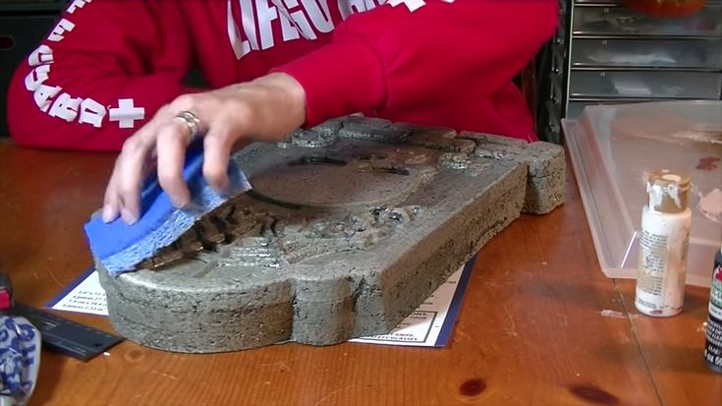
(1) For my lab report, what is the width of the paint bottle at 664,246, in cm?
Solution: 4 centimetres
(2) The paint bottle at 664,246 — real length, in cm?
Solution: 11 centimetres
